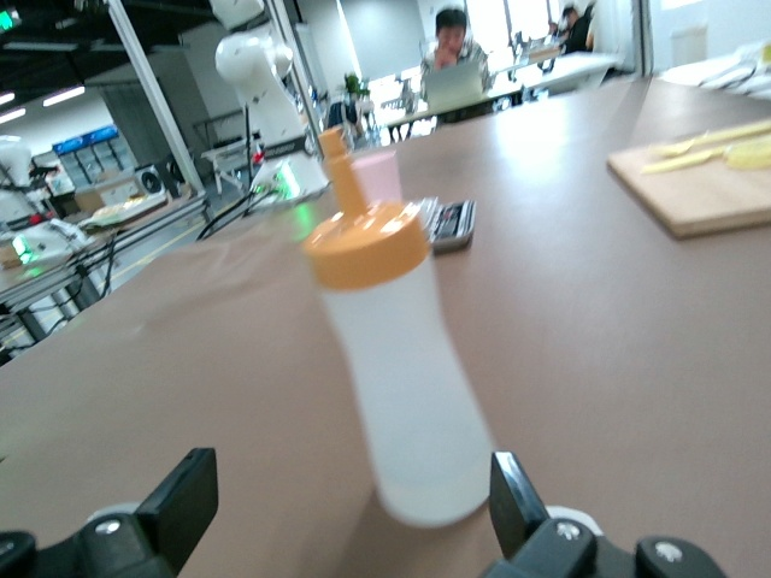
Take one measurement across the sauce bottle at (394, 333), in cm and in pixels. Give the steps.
Physical size: about 19.7 cm
Endpoints: (331, 128), (453, 522)
Apparent size = sqrt((453 - 331)^2 + (522 - 128)^2) = 412 px
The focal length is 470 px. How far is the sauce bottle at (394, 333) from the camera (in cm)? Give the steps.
Distance = focal length * physical size / apparent size = 470 * 19.7 / 412 = 22.5 cm
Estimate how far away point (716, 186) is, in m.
0.501
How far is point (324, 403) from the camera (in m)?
0.366
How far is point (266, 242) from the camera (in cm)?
88.8
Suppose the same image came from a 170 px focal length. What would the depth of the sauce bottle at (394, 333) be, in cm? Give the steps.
Distance = focal length * physical size / apparent size = 170 * 19.7 / 412 = 8.1 cm
